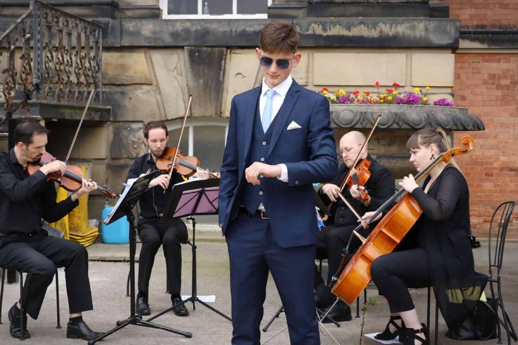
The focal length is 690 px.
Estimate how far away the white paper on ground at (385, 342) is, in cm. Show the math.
Edge pixels: (363, 335), (401, 342)
Actual size ≈ 24.8 cm
Size in pixels = √((401 - 363)² + (342 - 335)²) = 39 px
Distance = focal length · actual size / size in pixels = 690 · 24.8 / 39 = 438.8 cm
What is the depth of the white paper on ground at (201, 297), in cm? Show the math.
Edge pixels: (181, 298), (215, 298)
Actual size ≈ 28.0 cm
Size in pixels = 215 - 181 = 34 px
Distance = focal length · actual size / size in pixels = 690 · 28.0 / 34 = 568.2 cm
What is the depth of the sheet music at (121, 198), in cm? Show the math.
Edge pixels: (137, 178), (109, 224)
Actual size ≈ 35.7 cm
Size in pixels = √((137 - 109)² + (224 - 178)²) = 54 px
Distance = focal length · actual size / size in pixels = 690 · 35.7 / 54 = 456.2 cm
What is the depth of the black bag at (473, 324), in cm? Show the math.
Edge pixels: (445, 333), (496, 333)
Actual size ≈ 33.5 cm
Size in pixels = 496 - 445 = 51 px
Distance = focal length · actual size / size in pixels = 690 · 33.5 / 51 = 453.2 cm
